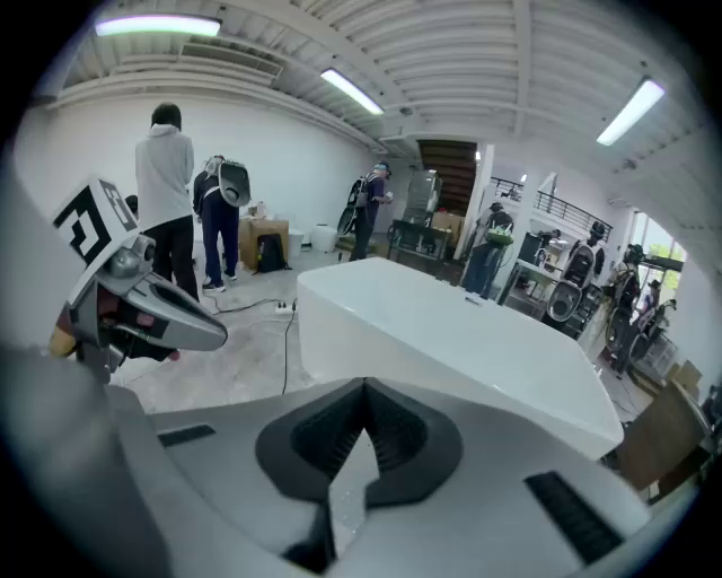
(1) Is the tub at (450, 340) located more distant from the camera compared to the spot at pixel (348, 186)? True or false?
Solution: False
(2) Compare the spot at pixel (232, 239) with the spot at pixel (278, 200): which one is closer to the camera?
Solution: spot at pixel (232, 239)
(3) Which is further into the scene, the spot at pixel (350, 297) or the spot at pixel (372, 150)?
Solution: spot at pixel (372, 150)
(4) What's the depth of the spot at pixel (329, 250) in this frame, in m? Number only.
Solution: 3.35
